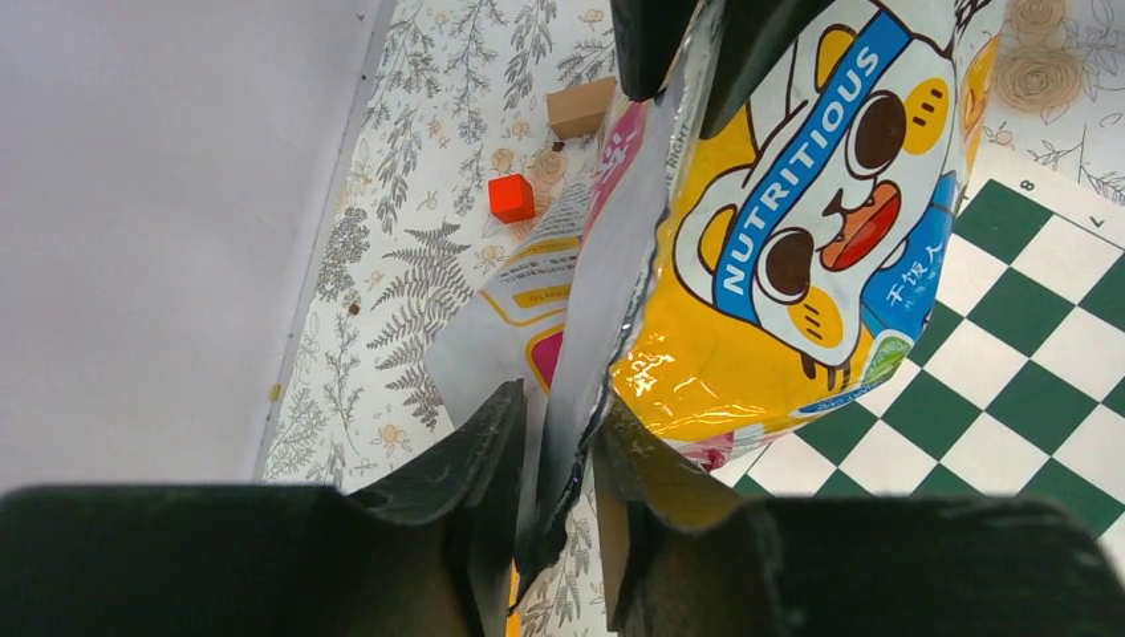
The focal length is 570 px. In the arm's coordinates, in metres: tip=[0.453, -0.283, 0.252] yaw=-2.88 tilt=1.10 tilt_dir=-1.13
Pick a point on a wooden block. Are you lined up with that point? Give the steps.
Wooden block: pixel (576, 105)
Going straight down, the gripper lands at: (682, 421)
Offset right in the image ≈ -0.060 m
Offset up in the image ≈ 0.214 m
Image right, in the arm's axes = (cos(yaw), sin(yaw)) = (cos(-2.88), sin(-2.88)) = (-0.966, -0.259)
Image up, in the arm's axes = (-sin(yaw), cos(yaw)) = (0.259, -0.966)
Move = offset right * image right + offset up * image up = -0.060 * (-0.966, -0.259) + 0.214 * (0.259, -0.966) = (0.113, -0.191) m
Goal = tip + move = (0.453, -0.283) + (0.113, -0.191) = (0.566, -0.474) m
Distance to move = sqrt(0.113^2 + (-0.191)^2) = 0.222 m
Lined up (within 0.02 m)? 0.222 >= 0.02, so no
